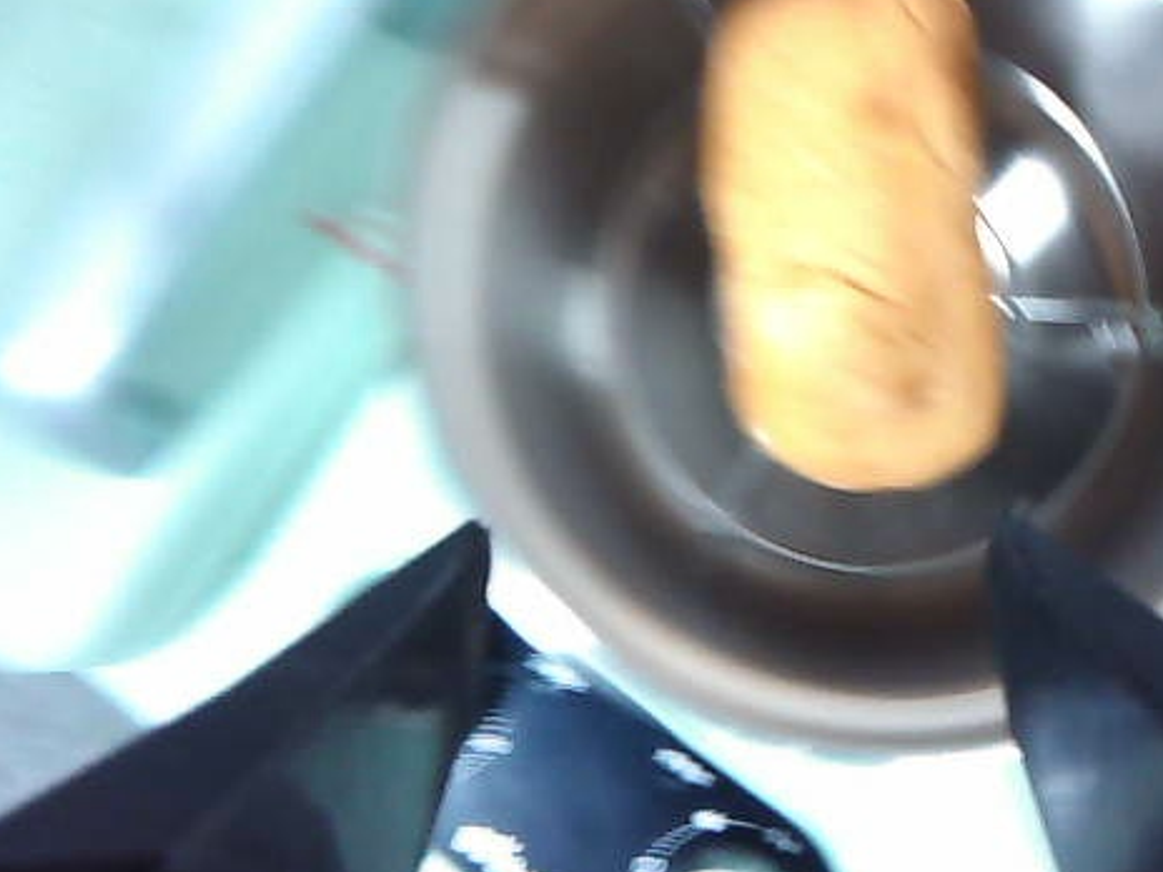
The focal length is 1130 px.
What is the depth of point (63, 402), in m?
0.21
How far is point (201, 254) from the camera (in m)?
0.21
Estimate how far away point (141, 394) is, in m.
0.23
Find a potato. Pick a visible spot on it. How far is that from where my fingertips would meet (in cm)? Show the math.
Where the fingertips would meet: at (741, 555), depth ≈ 12.3 cm
Potato: at (843, 151), depth ≈ 18.4 cm
Ahead = object depth - fingertip depth = 18.4 - 12.3 = 6.1 cm
Right of the fingertips ≈ 1.7 cm
Down from the fingertips ≈ -5.1 cm
Straight-line distance = √(ahead² + right² + down²) = √(6.1² + 1.7² + (-5.1)²) = 8.1 cm
